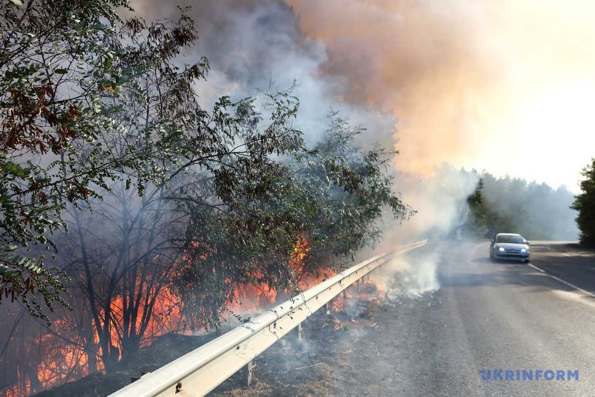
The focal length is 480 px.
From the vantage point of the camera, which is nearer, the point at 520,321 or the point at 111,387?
the point at 111,387

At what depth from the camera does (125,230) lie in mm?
6477

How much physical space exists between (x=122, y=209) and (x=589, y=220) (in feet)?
159

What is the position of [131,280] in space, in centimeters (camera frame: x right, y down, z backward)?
(-229, 113, -664)

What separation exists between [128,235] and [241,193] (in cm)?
205

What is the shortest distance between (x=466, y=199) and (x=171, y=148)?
213 feet

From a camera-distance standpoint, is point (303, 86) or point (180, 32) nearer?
point (180, 32)

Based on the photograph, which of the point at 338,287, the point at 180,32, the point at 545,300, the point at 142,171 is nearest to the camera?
the point at 142,171

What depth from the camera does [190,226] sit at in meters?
6.25

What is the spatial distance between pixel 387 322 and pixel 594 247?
4185 centimetres

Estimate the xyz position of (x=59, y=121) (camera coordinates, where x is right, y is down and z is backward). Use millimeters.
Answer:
(-1406, -454, -2844)

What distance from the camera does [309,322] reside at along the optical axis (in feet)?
26.1

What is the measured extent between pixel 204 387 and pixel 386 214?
16220mm

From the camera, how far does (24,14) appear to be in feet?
12.3

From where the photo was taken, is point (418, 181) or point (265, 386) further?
point (418, 181)

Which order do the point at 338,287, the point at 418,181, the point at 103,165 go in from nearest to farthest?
the point at 103,165 → the point at 338,287 → the point at 418,181

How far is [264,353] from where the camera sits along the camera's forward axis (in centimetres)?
597

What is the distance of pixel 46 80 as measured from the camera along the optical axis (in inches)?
114

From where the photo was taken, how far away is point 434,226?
49.9 meters

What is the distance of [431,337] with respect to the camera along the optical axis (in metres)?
7.38

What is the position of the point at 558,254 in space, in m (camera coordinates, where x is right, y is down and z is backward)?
(17.58, 3.77, -32.47)

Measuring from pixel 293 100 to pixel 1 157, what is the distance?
208 inches

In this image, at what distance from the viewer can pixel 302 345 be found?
255 inches
